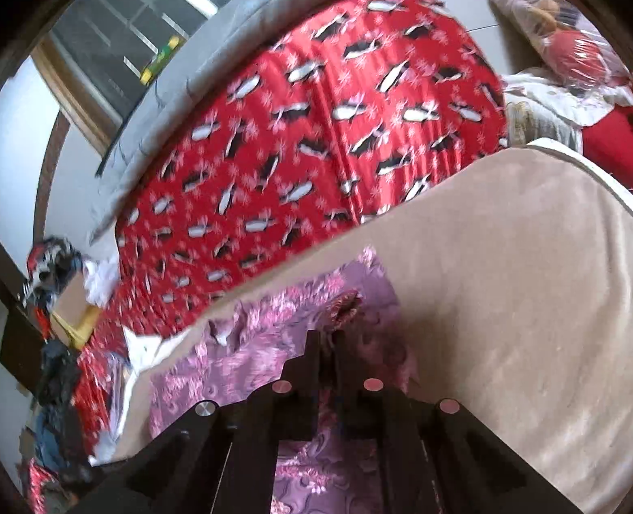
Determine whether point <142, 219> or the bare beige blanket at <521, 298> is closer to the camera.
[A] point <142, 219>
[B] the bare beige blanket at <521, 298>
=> B
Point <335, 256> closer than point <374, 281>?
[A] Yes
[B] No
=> B
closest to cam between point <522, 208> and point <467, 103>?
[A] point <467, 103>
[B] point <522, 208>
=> B
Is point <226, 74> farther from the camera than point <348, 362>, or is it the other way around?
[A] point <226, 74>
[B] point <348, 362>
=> A
